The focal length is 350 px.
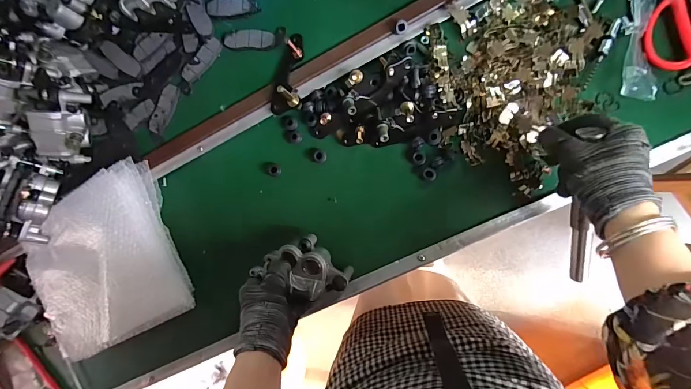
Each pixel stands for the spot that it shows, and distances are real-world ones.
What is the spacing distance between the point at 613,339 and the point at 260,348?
1.034 ft

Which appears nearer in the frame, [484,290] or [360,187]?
[360,187]

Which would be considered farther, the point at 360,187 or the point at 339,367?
the point at 339,367

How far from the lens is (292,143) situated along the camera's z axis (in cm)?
48.0

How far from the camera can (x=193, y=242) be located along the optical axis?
1.661ft

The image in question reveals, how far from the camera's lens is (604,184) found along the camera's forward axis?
11.99 inches

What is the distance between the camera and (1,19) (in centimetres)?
46.1

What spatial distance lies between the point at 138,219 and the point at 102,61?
0.844 ft

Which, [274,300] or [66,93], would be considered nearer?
[274,300]

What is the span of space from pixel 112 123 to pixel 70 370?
37.6 centimetres

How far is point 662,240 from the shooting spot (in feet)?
0.924

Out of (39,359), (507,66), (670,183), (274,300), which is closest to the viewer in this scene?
(274,300)

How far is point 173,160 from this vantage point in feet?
1.690

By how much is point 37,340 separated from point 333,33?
64.4 cm

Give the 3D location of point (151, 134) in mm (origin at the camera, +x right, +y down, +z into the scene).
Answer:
(-285, -88, 516)

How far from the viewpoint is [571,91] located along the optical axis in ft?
1.390

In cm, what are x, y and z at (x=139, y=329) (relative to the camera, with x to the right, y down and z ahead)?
(-28.7, 18.7, 49.0)

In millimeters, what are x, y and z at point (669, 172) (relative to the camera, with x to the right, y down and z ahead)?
(756, -50, 822)

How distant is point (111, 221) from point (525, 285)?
3.707ft

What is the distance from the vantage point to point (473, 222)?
441 millimetres

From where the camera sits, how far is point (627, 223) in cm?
29.7

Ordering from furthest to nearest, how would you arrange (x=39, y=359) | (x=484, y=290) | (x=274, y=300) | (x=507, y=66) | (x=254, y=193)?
(x=484, y=290) → (x=39, y=359) → (x=254, y=193) → (x=507, y=66) → (x=274, y=300)

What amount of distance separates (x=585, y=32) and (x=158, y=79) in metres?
0.568
